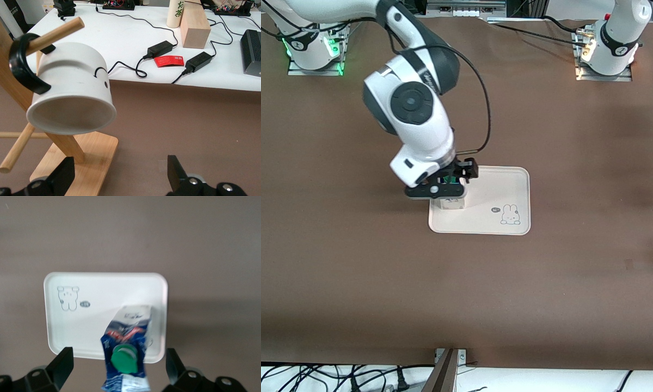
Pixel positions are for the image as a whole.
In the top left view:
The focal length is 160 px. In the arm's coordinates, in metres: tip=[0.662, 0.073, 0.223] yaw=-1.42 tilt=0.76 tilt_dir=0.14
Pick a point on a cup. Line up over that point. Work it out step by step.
Cup: at (69, 94)
Going straight down, the gripper lands at: (127, 192)
Offset right in the picture ≈ -0.046 m
Offset up in the picture ≈ 0.041 m
Picture right, in the arm's axes = (cos(yaw), sin(yaw)) = (cos(-1.42), sin(-1.42)) = (0.150, -0.989)
Picture up, in the arm's axes = (-sin(yaw), cos(yaw)) = (0.989, 0.150)
Move = offset right * picture right + offset up * picture up = -0.046 * (0.150, -0.989) + 0.041 * (0.989, 0.150) = (0.034, 0.052) m
Goal = tip + move = (0.662, 0.073) + (0.034, 0.052) = (0.696, 0.125) m
Length of the move = sqrt(0.034^2 + 0.052^2) = 0.062 m
Lined up before the move (within 0.02 m)? 0.062 >= 0.02, so no
